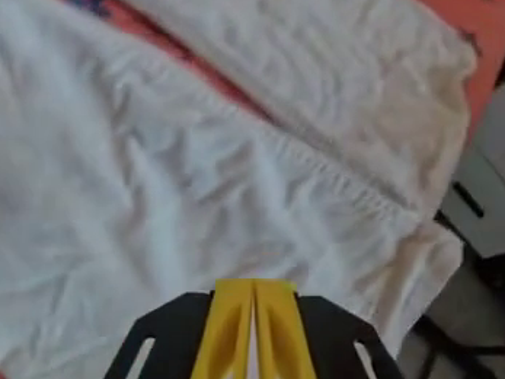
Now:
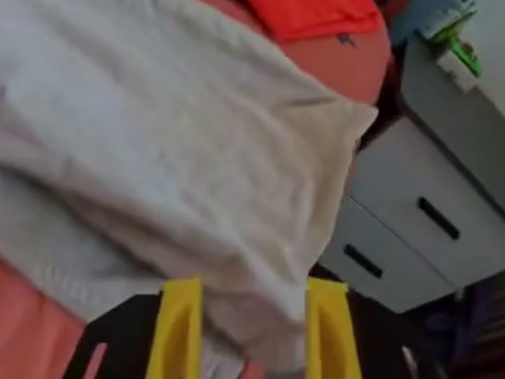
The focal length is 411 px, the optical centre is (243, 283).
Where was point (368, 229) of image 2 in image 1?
[479, 171]
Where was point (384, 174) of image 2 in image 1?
[502, 121]
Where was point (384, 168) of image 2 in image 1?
[503, 116]
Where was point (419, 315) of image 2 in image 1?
out of view
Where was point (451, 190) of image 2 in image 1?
out of view
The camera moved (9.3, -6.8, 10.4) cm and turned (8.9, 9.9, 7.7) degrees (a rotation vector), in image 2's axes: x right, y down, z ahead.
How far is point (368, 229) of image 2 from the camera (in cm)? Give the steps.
Match in image 1: (479, 171)
Lens distortion: too large to triangulate
Estimated depth: about 88.9 cm
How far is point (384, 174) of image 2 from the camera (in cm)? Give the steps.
Match in image 1: (502, 121)
Lens distortion: too large to triangulate
Estimated depth: about 75.4 cm
